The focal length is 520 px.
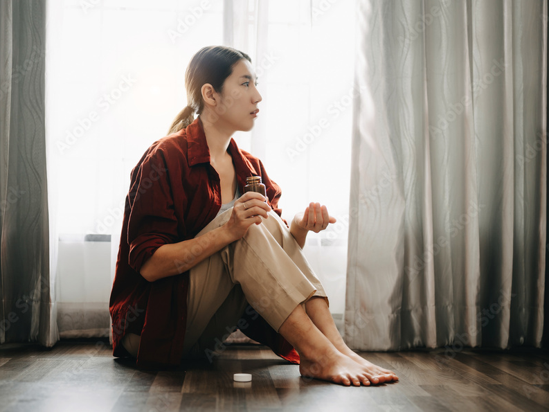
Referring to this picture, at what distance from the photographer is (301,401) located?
3.99 ft

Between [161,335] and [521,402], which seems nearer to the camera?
[521,402]

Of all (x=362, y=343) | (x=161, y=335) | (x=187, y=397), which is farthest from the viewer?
(x=362, y=343)

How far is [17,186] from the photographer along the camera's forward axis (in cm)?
197

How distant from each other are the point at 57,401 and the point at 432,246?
4.76 feet

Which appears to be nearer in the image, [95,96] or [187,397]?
[187,397]

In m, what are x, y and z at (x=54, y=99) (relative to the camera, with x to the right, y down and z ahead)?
(-0.85, -0.41, 2.03)

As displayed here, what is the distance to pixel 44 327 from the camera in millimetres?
1918

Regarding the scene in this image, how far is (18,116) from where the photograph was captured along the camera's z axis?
1.98 m

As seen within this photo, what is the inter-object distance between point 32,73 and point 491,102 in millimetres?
1844

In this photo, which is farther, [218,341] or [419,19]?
[419,19]

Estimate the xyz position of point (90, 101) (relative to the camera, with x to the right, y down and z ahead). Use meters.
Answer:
(-0.73, -0.42, 2.08)

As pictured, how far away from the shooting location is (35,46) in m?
1.98

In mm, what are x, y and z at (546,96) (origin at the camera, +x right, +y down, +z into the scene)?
(1127, -453, 2150)

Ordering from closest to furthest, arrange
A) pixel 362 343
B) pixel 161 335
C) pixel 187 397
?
pixel 187 397
pixel 161 335
pixel 362 343

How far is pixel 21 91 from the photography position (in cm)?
198

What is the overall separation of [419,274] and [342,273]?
0.31 meters

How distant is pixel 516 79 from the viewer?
7.16 ft

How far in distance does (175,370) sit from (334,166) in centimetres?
106

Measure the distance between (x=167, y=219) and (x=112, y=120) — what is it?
745 mm

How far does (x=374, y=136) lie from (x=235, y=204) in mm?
879

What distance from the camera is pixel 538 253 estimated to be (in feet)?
6.86

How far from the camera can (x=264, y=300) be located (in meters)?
1.41
